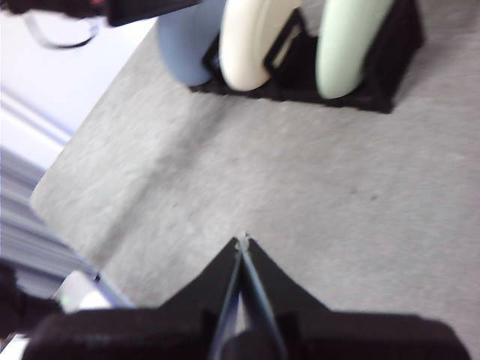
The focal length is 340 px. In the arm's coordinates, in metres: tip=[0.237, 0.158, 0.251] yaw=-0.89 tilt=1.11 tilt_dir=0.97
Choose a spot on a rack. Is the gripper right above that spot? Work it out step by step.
Rack: at (300, 83)
Where the gripper would land: (375, 356)
Offset right in the image: about -0.021 m
Offset up in the image: about 0.360 m
Image right, in the arm's axes = (cos(yaw), sin(yaw)) = (cos(-0.89), sin(-0.89)) = (0.629, -0.777)
Image up, in the arm's axes = (-sin(yaw), cos(yaw)) = (0.777, 0.629)
Move = offset right * image right + offset up * image up = -0.021 * (0.629, -0.777) + 0.360 * (0.777, 0.629) = (0.267, 0.243) m
New position = tip + move = (0.237, 0.158) + (0.267, 0.243) = (0.504, 0.401) m
Length of the move = sqrt(0.267^2 + 0.243^2) = 0.361 m
Lined up (within 0.02 m)? 0.361 >= 0.02, so no
